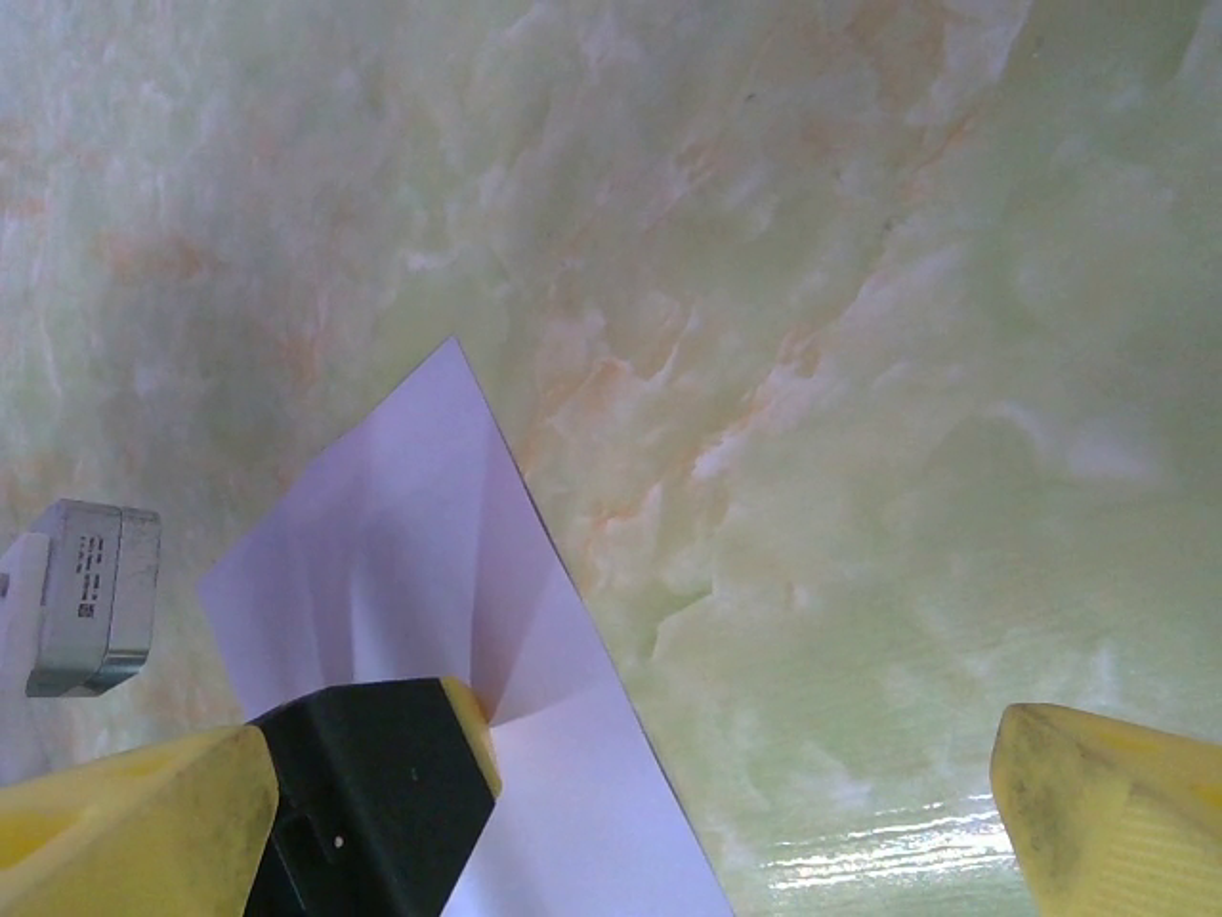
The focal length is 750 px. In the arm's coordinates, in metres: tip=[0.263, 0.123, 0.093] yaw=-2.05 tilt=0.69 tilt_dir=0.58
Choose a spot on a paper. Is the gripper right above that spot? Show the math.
Paper: pixel (405, 562)
Where the gripper would land: (851, 590)
Error right in the picture ≈ -0.142 m
Error up in the picture ≈ -0.011 m (measured in the arm's xy plane; from this camera angle, the point appears above the landing spot)
Picture right, in the arm's axes = (cos(yaw), sin(yaw)) = (cos(-2.05), sin(-2.05)) = (-0.461, -0.887)
Picture up, in the arm's axes = (-sin(yaw), cos(yaw)) = (0.887, -0.461)
Move = error right × picture right + error up × picture up = -0.142 × (-0.461, -0.887) + (-0.011) × (0.887, -0.461) = (0.056, 0.131) m
Target = tip + move = (0.263, 0.123) + (0.056, 0.131) = (0.319, 0.254) m
Distance to move = √(0.056² + 0.131²) = 0.142 m
Lined up (within 0.02 m)? 0.142 ≥ 0.02, so no
